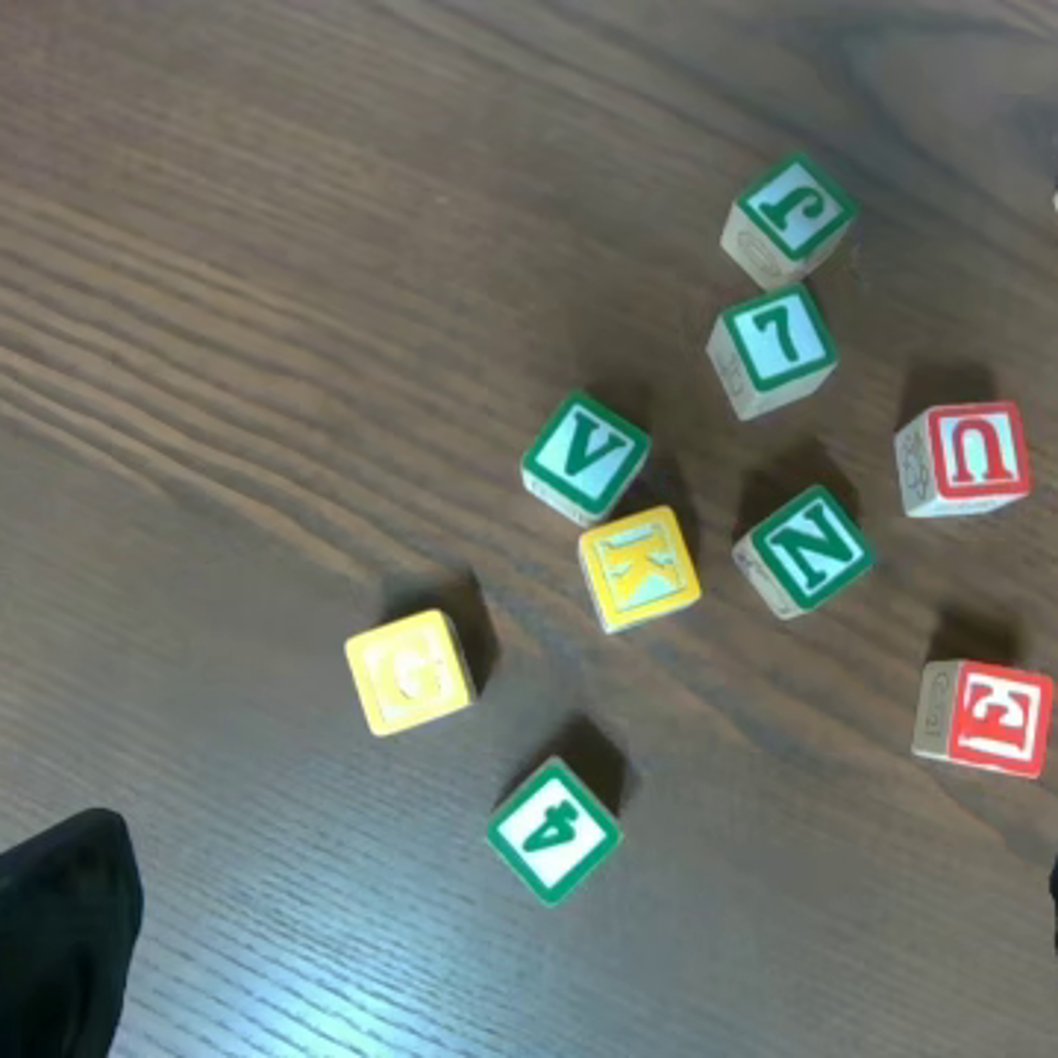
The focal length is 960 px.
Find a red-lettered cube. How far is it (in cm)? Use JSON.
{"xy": [983, 718], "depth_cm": 28.3}
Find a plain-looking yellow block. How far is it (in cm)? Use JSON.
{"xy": [401, 656], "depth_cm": 28.2}
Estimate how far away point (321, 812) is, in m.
0.302
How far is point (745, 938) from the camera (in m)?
0.299
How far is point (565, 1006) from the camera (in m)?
0.294
